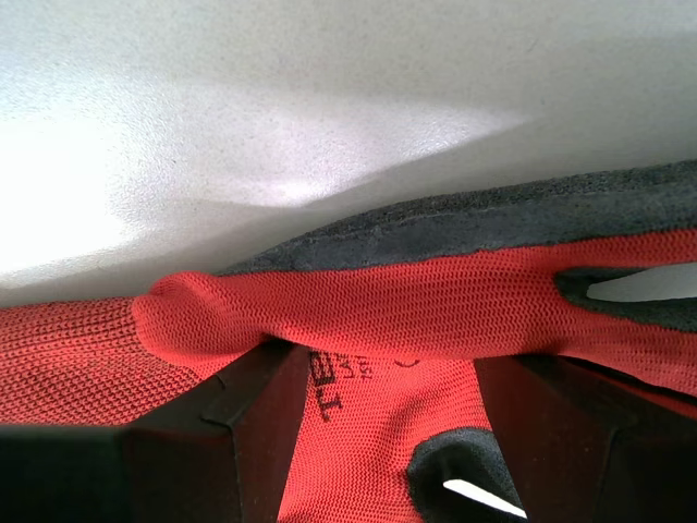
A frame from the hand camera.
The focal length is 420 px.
> How far does pixel column 452, row 168 lie from the point of view of this shot (centimetres)?
8.2 cm.
> Check which of pixel column 92, row 296 and pixel column 477, row 80 is farther from the camera.
Pixel column 92, row 296.
> Give the 3D distance separating pixel column 92, row 296 and pixel column 82, row 158. Answer in centimetres.
3.9 cm.
